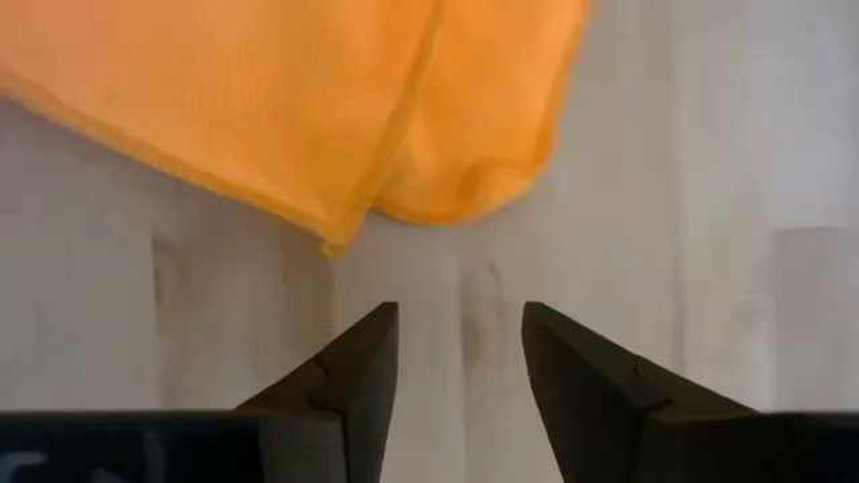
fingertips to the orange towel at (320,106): 2.9 inches
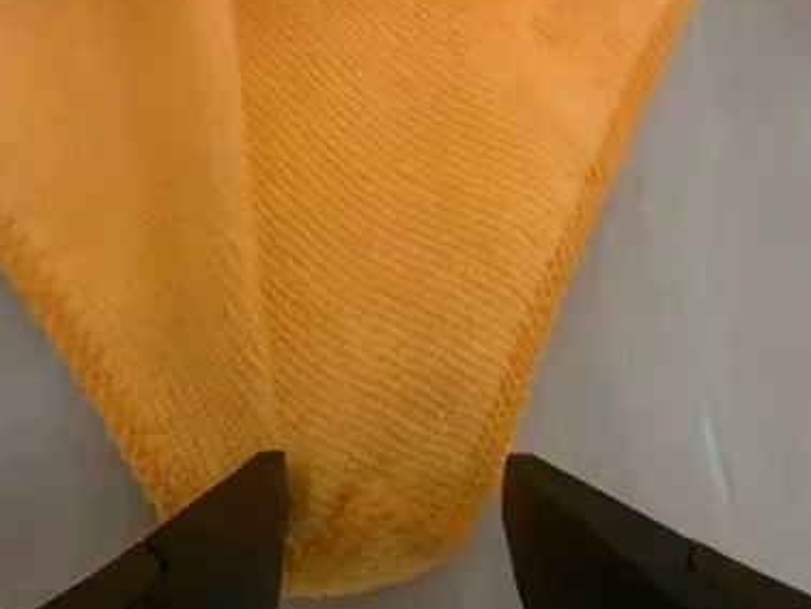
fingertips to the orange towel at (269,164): 2.1 inches
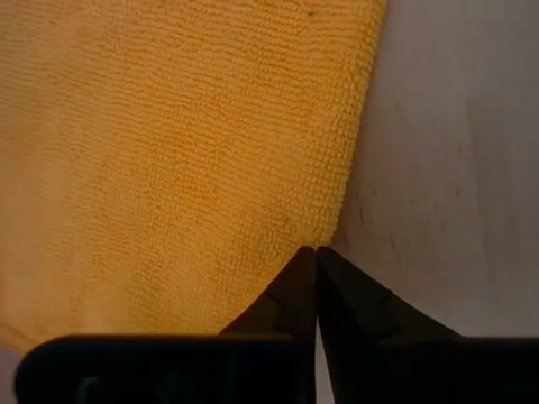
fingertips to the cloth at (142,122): 3.2 inches
